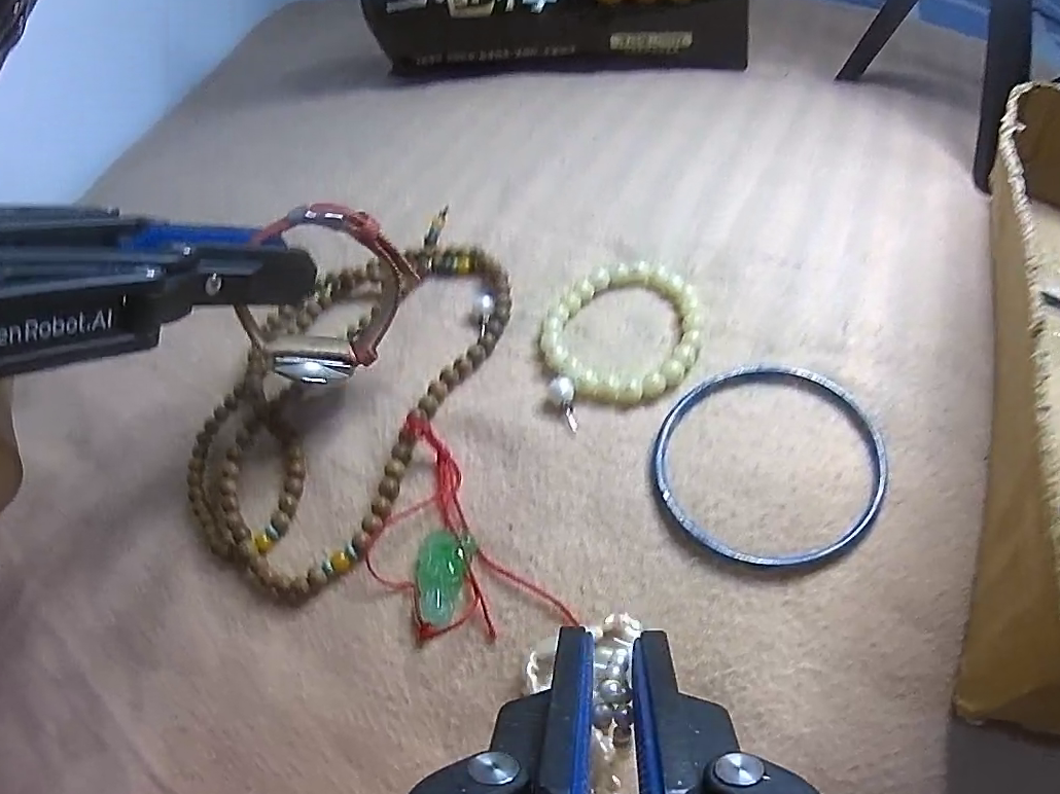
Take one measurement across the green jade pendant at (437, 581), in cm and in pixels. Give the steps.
Actual size ~ 2.9 cm
Endpoints: (425, 626), (452, 532)
Size in pixels = sqrt((452 - 425)**2 + (626 - 532)**2) = 98 px
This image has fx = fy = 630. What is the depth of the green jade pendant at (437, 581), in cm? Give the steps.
Depth = focal length * actual size / size in pixels = 630 * 2.9 / 98 = 18.6 cm
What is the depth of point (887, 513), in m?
0.173
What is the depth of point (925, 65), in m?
0.312
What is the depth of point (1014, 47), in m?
0.203
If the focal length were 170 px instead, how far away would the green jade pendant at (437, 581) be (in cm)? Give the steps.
Depth = focal length * actual size / size in pixels = 170 * 2.9 / 98 = 5.0 cm
